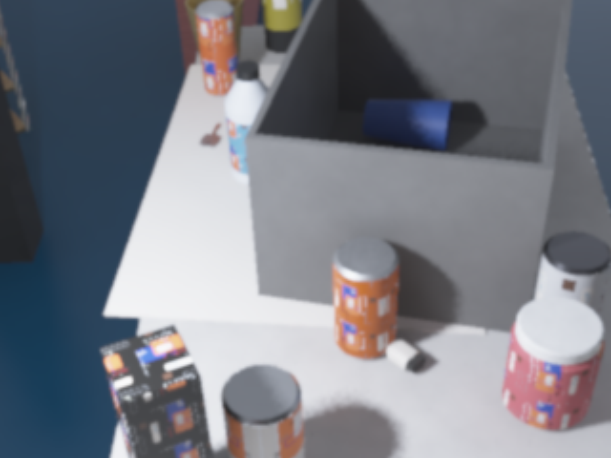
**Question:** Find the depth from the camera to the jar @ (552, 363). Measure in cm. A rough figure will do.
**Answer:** 91 centimetres

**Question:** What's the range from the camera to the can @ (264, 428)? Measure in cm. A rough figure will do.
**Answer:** 85 centimetres

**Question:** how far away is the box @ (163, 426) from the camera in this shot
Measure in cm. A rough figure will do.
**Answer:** 80 centimetres

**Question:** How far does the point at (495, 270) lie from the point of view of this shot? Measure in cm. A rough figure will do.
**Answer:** 102 centimetres

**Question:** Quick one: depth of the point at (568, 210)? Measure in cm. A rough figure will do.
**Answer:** 123 centimetres

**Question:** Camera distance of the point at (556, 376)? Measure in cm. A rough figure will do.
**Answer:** 91 centimetres

